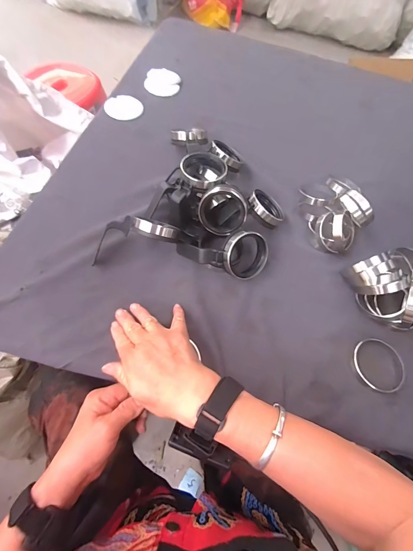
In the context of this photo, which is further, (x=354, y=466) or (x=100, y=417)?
(x=100, y=417)

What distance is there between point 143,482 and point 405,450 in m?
0.37

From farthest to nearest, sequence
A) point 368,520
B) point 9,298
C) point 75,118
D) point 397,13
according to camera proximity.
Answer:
1. point 397,13
2. point 75,118
3. point 9,298
4. point 368,520

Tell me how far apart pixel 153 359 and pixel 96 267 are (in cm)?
17.4

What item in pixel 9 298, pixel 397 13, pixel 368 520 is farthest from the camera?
pixel 397 13

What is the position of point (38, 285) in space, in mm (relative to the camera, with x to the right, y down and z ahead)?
(-230, 14, 379)

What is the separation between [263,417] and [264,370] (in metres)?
0.10

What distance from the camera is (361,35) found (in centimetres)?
184.9

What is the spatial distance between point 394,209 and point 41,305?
65.8 cm

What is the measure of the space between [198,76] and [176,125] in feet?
0.70

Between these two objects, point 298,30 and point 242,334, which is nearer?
point 242,334

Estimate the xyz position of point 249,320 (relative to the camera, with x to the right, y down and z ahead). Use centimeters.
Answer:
(6.2, 6.5, 39.9)

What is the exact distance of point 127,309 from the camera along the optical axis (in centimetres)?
38.1

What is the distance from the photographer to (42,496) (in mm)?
268

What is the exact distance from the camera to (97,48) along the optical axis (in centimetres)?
184.9

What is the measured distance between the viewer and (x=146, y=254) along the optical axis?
1.414ft

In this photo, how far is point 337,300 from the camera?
16.98 inches

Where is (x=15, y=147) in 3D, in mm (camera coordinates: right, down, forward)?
(-560, -375, 812)

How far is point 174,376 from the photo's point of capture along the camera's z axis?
0.29 metres

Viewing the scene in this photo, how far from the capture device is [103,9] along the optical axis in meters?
1.65

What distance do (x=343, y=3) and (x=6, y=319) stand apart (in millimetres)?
2483

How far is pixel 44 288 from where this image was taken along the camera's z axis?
379 mm

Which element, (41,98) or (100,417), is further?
(41,98)
